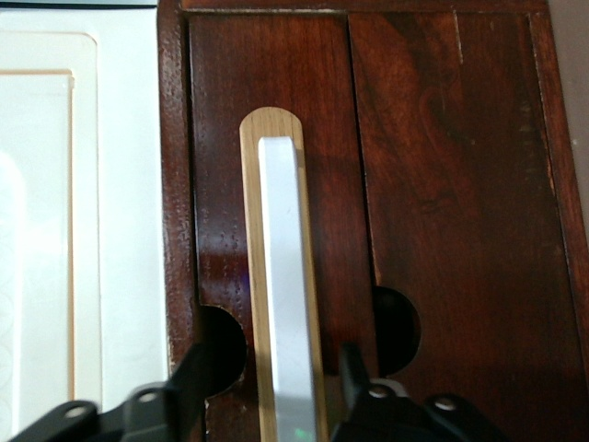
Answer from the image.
Relative to the camera, the tan strip located at (253, 276) sits at a depth of 0.156 m.
The z-distance from the camera to the spot at (44, 43) is 0.164 m.
The spot at (257, 127) is at a depth of 0.164 m.
Seen from the camera, the spot at (437, 30) lies at a depth of 0.180 m.
The estimated depth of the spot at (11, 227) from the camera is 0.155 m.
Measured from the camera, the farther of the spot at (531, 44) and the spot at (86, 304) is the spot at (531, 44).
The scene depth at the spot at (101, 142) is 0.161 m.
